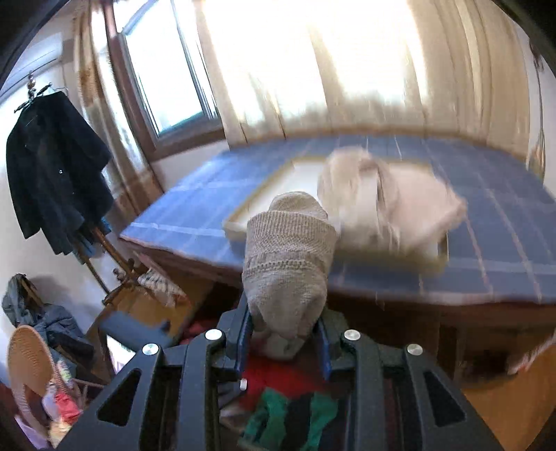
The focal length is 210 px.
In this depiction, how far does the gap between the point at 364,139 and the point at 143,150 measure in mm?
1356

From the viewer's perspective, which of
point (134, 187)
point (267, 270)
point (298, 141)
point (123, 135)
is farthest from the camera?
point (134, 187)

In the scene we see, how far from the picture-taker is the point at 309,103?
58.7cm

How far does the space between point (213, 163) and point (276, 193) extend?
1.435 feet

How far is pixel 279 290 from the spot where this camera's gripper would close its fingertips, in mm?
51

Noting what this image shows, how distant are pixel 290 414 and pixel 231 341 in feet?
0.752

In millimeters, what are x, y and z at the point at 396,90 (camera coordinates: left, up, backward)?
(-331, 426, -431)

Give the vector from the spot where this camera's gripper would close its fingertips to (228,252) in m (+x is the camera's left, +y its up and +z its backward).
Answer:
(0.078, 0.017, -0.178)

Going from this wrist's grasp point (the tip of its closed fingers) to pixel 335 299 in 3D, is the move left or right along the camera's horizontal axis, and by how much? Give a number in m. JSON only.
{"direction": "right", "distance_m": 0.061}

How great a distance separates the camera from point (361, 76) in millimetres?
450

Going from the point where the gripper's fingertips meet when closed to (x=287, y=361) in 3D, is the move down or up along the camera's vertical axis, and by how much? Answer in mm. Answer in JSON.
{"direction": "down", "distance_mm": 149}

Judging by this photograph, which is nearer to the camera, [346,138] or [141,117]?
[346,138]

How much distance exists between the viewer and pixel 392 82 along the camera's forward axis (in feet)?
1.374

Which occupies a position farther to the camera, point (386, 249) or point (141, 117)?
point (141, 117)

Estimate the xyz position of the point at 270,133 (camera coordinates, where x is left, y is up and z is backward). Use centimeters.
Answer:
(3.6, 39.3, -72.7)

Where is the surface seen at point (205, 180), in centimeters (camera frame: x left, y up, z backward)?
(22.2, 17.3, -59.3)

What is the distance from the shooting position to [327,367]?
2.49 inches

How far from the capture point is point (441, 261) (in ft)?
0.561

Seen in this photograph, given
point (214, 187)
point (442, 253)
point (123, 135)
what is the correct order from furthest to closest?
point (123, 135)
point (214, 187)
point (442, 253)

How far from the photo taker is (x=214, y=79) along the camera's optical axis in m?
0.610

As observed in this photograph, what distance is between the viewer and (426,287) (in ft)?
0.596

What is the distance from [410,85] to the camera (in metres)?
0.396

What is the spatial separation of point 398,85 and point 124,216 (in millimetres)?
1705

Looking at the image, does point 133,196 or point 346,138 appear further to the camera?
point 133,196

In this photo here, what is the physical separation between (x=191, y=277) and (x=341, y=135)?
62.6cm

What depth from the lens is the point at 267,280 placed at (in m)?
0.082

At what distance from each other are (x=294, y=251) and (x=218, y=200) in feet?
1.342
